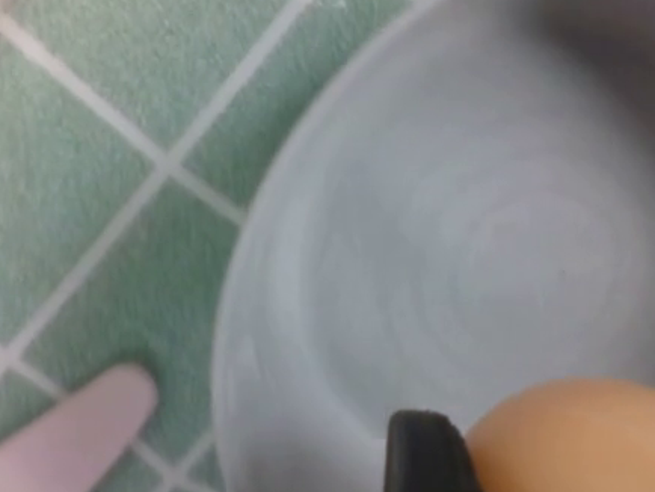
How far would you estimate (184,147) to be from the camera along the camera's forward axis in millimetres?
164

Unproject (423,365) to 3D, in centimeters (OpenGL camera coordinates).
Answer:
(1.9, -2.3, -17.8)

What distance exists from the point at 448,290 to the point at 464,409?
0.025 m

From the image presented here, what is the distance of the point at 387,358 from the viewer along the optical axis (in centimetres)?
17.6

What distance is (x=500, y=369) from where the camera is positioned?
179 millimetres

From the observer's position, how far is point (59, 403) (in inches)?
6.80

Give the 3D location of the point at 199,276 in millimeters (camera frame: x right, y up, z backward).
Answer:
(-24, -6, -171)

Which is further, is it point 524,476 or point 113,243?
point 113,243

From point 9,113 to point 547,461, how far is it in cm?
10.8

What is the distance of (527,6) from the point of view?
0.153 meters

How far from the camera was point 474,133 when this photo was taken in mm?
165

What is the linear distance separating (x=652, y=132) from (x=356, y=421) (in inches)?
2.93

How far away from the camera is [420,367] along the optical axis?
0.178m

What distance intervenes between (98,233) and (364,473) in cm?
6.7

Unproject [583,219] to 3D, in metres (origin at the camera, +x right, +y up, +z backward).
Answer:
(0.047, 0.005, -0.172)

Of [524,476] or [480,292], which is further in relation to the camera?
[480,292]

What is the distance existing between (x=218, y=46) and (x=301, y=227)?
0.113ft

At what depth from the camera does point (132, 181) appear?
16.5 cm

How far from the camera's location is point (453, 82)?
161 millimetres

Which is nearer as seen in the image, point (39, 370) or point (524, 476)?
point (524, 476)

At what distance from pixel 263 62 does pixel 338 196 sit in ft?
0.088
